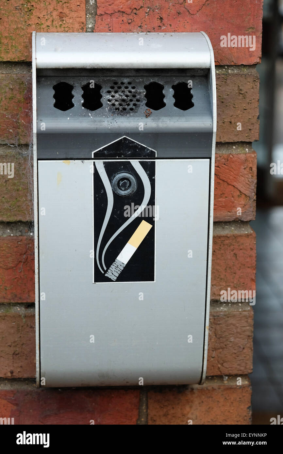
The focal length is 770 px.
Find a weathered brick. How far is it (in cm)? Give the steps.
Location: (202, 403)
Edges: (148, 407), (250, 399)
Span in the image = √((250 - 148)² + (407 - 399)²) = 102 px
True span ≈ 10.8 cm
Distance = focal length × true span / span in the image = 770 × 10.8 / 102 = 81.5 cm
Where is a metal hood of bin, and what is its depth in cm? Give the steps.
Location: (123, 93)
Edges: (36, 91), (215, 94)
Span in the image = √((215 - 36)² + (94 - 91)²) = 179 px
True span ≈ 15.6 cm
Distance = focal length × true span / span in the image = 770 × 15.6 / 179 = 67.1 cm
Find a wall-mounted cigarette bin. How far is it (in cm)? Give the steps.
Location: (123, 206)
Edges: (120, 383), (125, 35)
Span in the image = √((125 - 120)² + (383 - 35)²) = 348 px
True span ≈ 31.0 cm
Distance = focal length × true span / span in the image = 770 × 31.0 / 348 = 68.6 cm
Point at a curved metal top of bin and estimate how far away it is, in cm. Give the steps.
Location: (123, 51)
Edges: (36, 49), (209, 51)
Span in the image = √((209 - 36)² + (51 - 49)²) = 173 px
True span ≈ 15.1 cm
Distance = focal length × true span / span in the image = 770 × 15.1 / 173 = 67.2 cm
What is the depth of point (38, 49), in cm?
66.8
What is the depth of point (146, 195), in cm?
68.4
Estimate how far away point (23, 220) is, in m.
0.77
